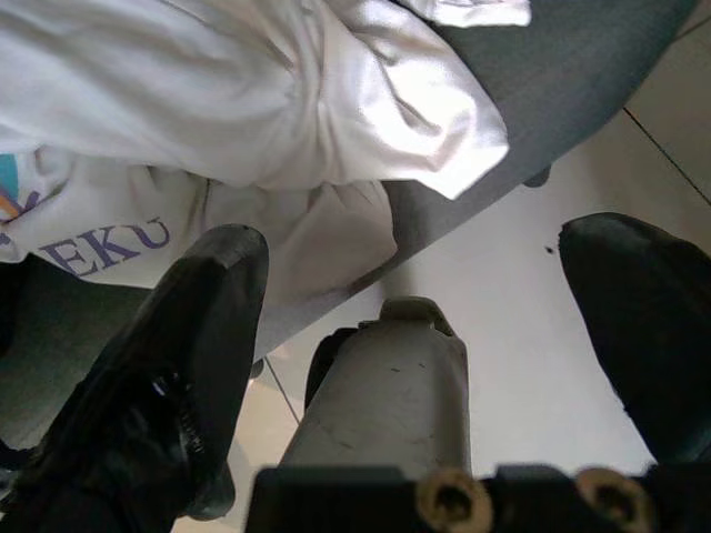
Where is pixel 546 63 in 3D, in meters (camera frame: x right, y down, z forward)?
(0.087, -0.089, 0.201)

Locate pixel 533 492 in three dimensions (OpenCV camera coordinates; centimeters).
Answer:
(1.5, 2.0, 3.7)

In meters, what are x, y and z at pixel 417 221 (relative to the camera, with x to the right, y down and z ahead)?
(0.031, -0.020, 0.228)

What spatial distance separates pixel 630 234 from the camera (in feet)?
0.263

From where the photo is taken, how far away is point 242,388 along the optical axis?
103 mm

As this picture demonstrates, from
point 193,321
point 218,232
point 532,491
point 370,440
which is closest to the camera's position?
point 532,491

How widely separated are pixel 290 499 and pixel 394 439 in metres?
0.109

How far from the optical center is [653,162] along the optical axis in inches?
21.66

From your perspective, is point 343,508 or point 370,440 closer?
point 343,508

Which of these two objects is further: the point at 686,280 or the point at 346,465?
the point at 346,465

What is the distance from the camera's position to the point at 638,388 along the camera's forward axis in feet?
0.248

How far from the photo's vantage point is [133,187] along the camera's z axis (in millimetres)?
178

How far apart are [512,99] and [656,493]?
0.632ft

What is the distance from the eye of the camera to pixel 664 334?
0.228 ft

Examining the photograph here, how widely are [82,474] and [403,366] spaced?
13.3 cm

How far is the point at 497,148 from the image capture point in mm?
198

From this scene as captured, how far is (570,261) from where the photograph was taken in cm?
9.8

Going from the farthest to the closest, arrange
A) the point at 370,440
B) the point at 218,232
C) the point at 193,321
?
the point at 370,440, the point at 218,232, the point at 193,321

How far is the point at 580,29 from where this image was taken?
20.1 cm

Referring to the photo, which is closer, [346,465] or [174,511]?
[174,511]

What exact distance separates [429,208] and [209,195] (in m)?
0.107

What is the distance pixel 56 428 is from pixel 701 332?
0.100 m

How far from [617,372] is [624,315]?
0.011 m
